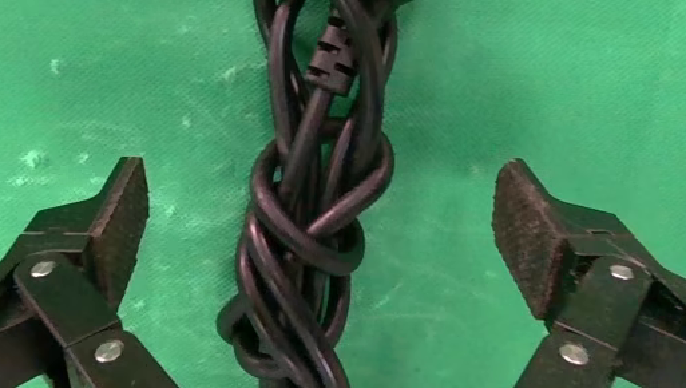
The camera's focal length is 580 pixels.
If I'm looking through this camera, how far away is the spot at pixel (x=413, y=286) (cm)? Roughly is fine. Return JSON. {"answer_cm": 21}
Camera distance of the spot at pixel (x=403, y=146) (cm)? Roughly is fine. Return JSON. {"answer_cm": 19}
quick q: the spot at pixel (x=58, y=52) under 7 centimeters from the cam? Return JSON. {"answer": false}
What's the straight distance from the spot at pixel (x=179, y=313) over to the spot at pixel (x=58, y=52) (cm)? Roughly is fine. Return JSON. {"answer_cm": 10}
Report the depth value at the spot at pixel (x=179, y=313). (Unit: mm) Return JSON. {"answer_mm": 198}
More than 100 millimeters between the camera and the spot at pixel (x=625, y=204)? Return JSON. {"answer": true}
